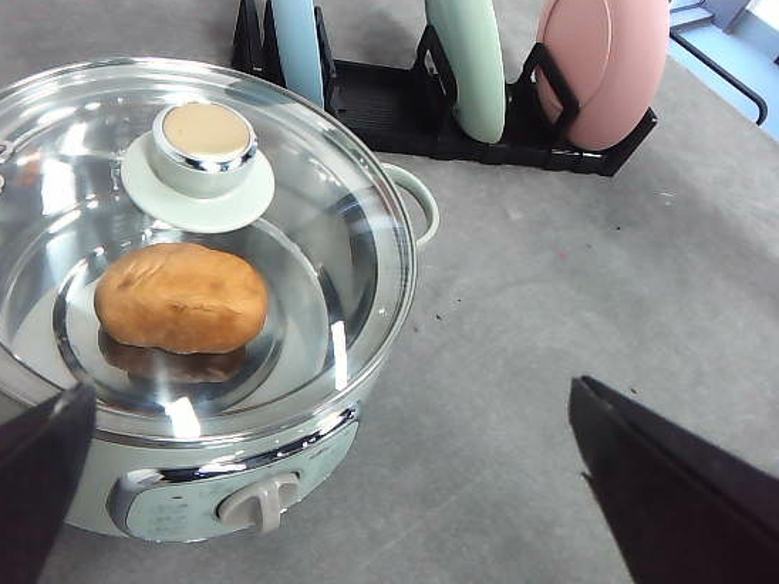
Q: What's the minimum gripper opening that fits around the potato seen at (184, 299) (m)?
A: About 0.061 m
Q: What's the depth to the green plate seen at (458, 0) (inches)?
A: About 20.6 in
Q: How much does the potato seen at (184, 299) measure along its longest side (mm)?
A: About 91 mm
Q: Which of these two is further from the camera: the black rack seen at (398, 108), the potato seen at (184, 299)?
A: The black rack
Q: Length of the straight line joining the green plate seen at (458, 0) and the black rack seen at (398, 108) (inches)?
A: About 6.1 in
